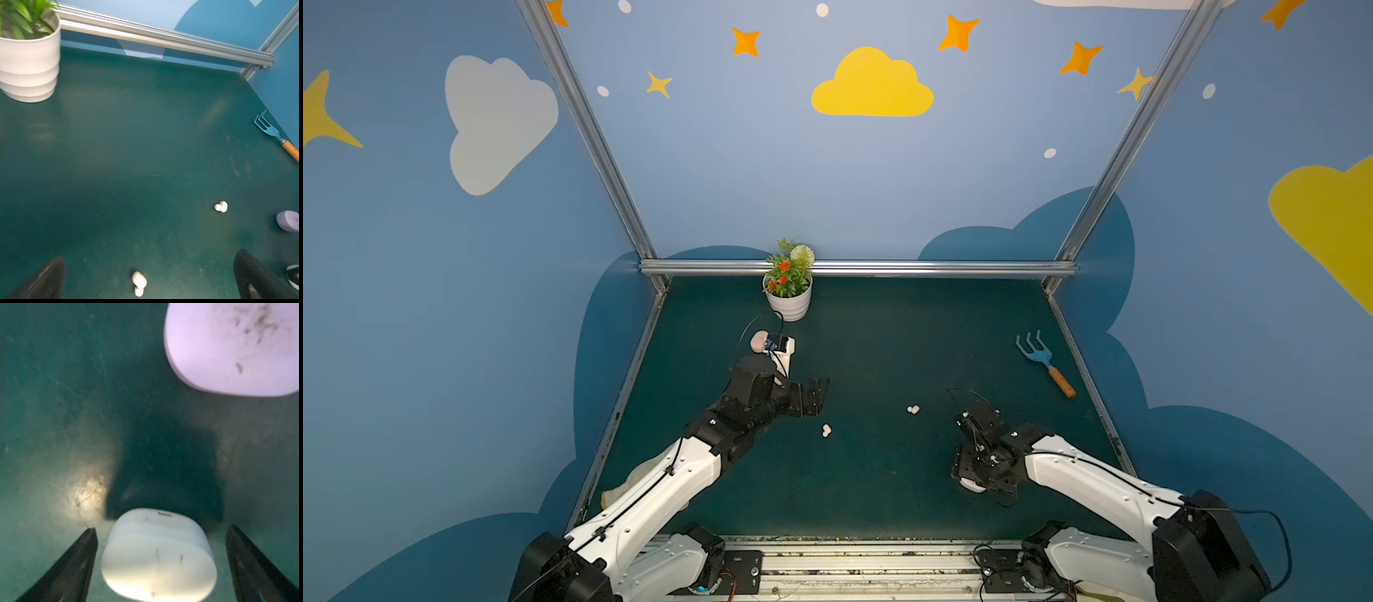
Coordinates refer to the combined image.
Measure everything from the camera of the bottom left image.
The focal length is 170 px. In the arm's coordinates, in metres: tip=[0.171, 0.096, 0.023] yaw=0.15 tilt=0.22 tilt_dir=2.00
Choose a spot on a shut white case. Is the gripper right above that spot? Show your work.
Shut white case: at (159, 554)
Spot straight below the gripper: (154, 534)
Gap right in the image ≈ 0.003 m
Gap up in the image ≈ 0.004 m
Image right, in the arm's axes = (cos(yaw), sin(yaw)) = (cos(0.15), sin(0.15)) = (0.989, 0.149)
Image up, in the arm's axes = (-sin(yaw), cos(yaw)) = (-0.149, 0.989)
Move = gap right · image right + gap up · image up = 0.003 · (0.989, 0.149) + 0.004 · (-0.149, 0.989) = (0.002, 0.004) m
Target = tip + move = (0.171, 0.096) + (0.002, 0.004) = (0.173, 0.100) m
Distance to move = √(0.002² + 0.004²) = 0.004 m
Lined up (within 0.02 m)? 0.004 < 0.02, so yes
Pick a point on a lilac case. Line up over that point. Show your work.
Lilac case: at (255, 347)
Spot straight below the gripper: (154, 534)
Gap right in the image ≈ 0.035 m
Gap up in the image ≈ 0.087 m
Image right, in the arm's axes = (cos(yaw), sin(yaw)) = (cos(0.15), sin(0.15)) = (0.989, 0.149)
Image up, in the arm's axes = (-sin(yaw), cos(yaw)) = (-0.149, 0.989)
Move = gap right · image right + gap up · image up = 0.035 · (0.989, 0.149) + 0.087 · (-0.149, 0.989) = (0.022, 0.091) m
Target = tip + move = (0.171, 0.096) + (0.022, 0.091) = (0.193, 0.187) m
Distance to move = √(0.022² + 0.091²) = 0.094 m
Already lined up (within 0.02 m)? 0.094 ≥ 0.02, so no
